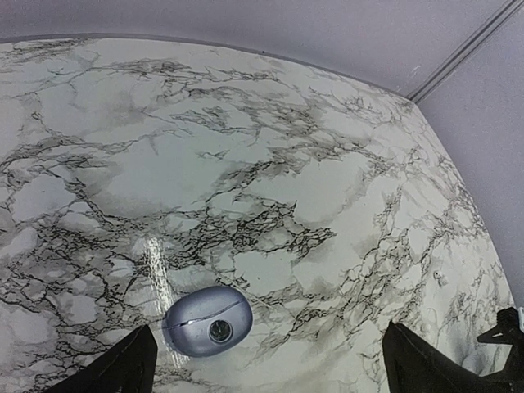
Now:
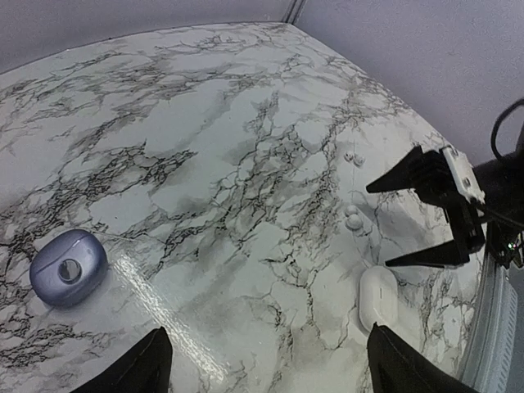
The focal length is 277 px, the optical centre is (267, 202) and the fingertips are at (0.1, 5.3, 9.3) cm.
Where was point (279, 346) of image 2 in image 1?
out of view
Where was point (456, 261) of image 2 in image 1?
out of view
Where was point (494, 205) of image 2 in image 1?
out of view
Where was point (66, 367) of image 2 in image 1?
out of view
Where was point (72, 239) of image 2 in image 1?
[228, 300]
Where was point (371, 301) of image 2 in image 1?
out of view
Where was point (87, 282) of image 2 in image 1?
[232, 345]
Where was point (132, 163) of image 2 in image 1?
[281, 223]
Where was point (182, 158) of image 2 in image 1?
[324, 235]
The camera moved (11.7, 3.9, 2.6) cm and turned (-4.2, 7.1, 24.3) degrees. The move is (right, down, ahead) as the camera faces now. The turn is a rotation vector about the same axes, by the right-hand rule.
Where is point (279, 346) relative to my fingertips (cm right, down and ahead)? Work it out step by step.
Match in image 1: out of view, so can't triangulate
Depth ≈ 19.4 cm
Right of the camera ≈ 1.0 cm
Down from the camera ≈ 11.2 cm
From the fingertips = (right, down, depth) - fingertips = (1.0, 11.2, 19.4) - (0.1, 5.3, 9.3) = (0.9, 5.9, 10.1) cm
Would closing now pinch that exact spot? no
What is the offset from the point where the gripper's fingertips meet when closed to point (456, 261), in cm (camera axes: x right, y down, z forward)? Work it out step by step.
Match in image 1: out of view, so can't triangulate
Depth ≈ 19.9 cm
Right of the camera ≈ 16.5 cm
Down from the camera ≈ 5.2 cm
From the fingertips = (right, down, depth) - fingertips = (16.5, 5.2, 19.9) - (0.1, 5.3, 9.3) = (16.4, -0.1, 10.6) cm
Would closing now pinch that exact spot? no
